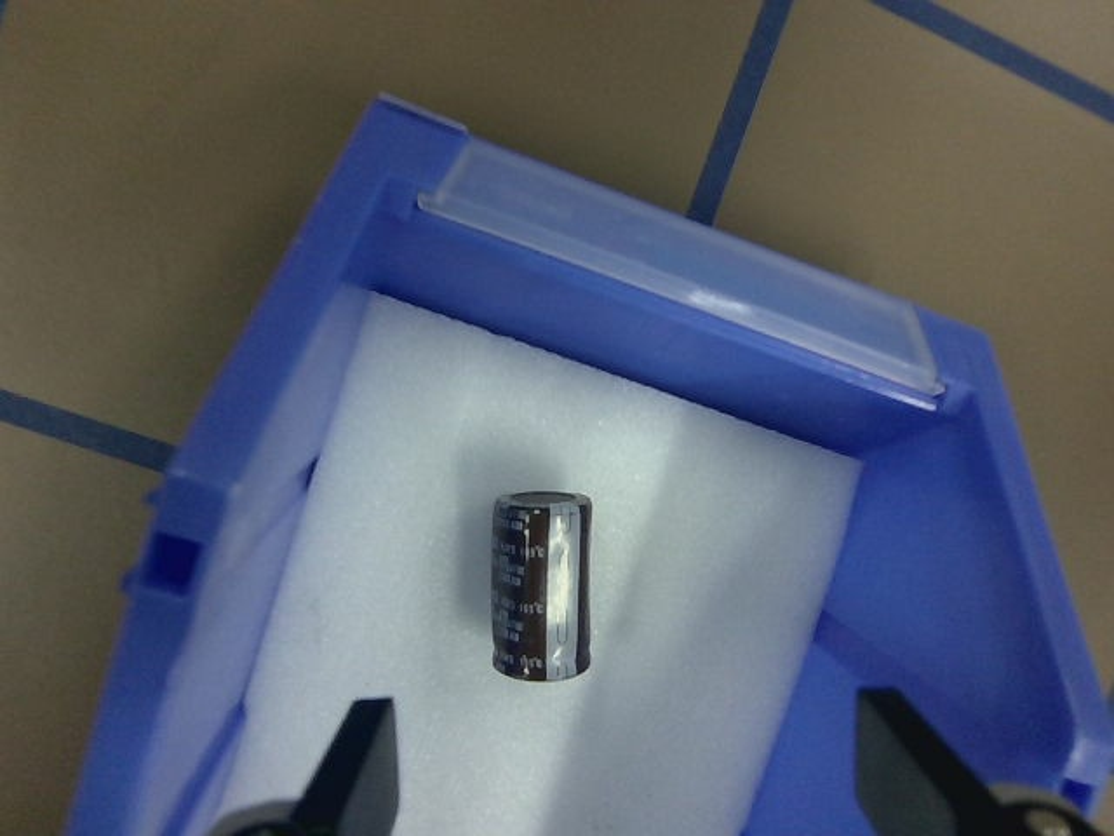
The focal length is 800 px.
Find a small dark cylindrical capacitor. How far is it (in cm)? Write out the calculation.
Location: (540, 530)
Opposite edges: (539, 680), (541, 492)
Apparent size = √((541 − 539)² + (680 − 492)²) = 188 px
Real size ≈ 5.4 cm
Distance from the camera = focal length × real size ÷ apparent size = 800 × 5.4 ÷ 188 = 23.0 cm
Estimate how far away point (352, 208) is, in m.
0.191
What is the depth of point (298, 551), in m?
0.243
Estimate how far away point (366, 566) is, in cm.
24.5
